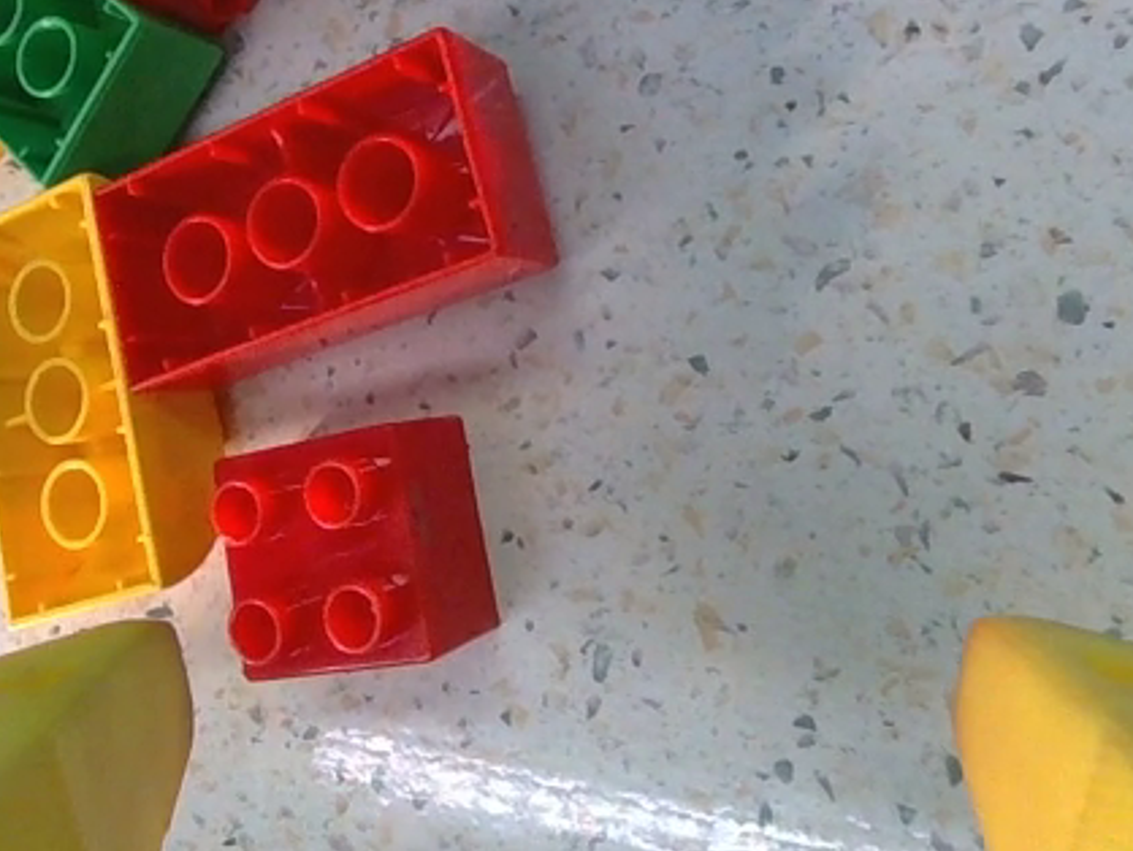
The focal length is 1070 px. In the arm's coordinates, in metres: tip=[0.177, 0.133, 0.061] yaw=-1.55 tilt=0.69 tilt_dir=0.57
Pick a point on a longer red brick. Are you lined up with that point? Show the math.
Longer red brick: at (323, 247)
Going straight down, the gripper lands at: (726, 583)
Gap right in the picture ≈ -0.048 m
Gap up in the picture ≈ 0.045 m
Picture right, in the arm's axes = (cos(yaw), sin(yaw)) = (cos(-1.55), sin(-1.55)) = (0.021, -1.000)
Picture up, in the arm's axes = (-sin(yaw), cos(yaw)) = (1.000, 0.021)
Move = gap right · picture right + gap up · picture up = -0.048 · (0.021, -1.000) + 0.045 · (1.000, 0.021) = (0.044, 0.049) m
Target = tip + move = (0.177, 0.133) + (0.044, 0.049) = (0.221, 0.182) m
Distance to move = √(0.044² + 0.049²) = 0.066 m
Lined up (within 0.02 m)? 0.066 ≥ 0.02, so no
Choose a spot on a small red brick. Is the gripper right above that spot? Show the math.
Small red brick: at (348, 543)
Going straight down, the gripper lands at: (726, 583)
Gap right in the picture ≈ -0.046 m
Gap up in the picture ≈ 0.006 m
Picture right, in the arm's axes = (cos(yaw), sin(yaw)) = (cos(-1.55), sin(-1.55)) = (0.021, -1.000)
Picture up, in the arm's axes = (-sin(yaw), cos(yaw)) = (1.000, 0.021)
Move = gap right · picture right + gap up · picture up = -0.046 · (0.021, -1.000) + 0.006 · (1.000, 0.021) = (0.005, 0.046) m
Target = tip + move = (0.177, 0.133) + (0.005, 0.046) = (0.182, 0.179) m
Distance to move = √(0.005² + 0.046²) = 0.046 m
Lined up (within 0.02 m)? 0.046 ≥ 0.02, so no
